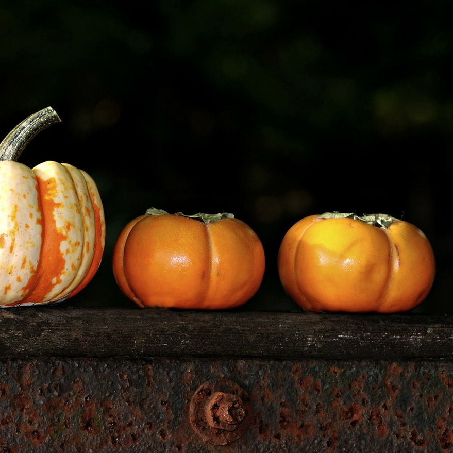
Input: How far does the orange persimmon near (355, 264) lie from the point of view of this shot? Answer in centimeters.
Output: 59.9 cm.
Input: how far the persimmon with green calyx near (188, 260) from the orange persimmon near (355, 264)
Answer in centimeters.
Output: 7.4 cm.
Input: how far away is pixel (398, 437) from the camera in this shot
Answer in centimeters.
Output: 56.6 cm.
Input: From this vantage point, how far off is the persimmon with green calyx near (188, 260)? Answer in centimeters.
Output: 59.6 cm.
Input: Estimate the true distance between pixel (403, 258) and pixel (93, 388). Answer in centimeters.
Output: 16.4 cm.
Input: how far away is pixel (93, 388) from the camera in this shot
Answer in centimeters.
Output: 54.7 cm.
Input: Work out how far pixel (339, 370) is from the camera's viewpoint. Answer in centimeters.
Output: 56.5 cm.
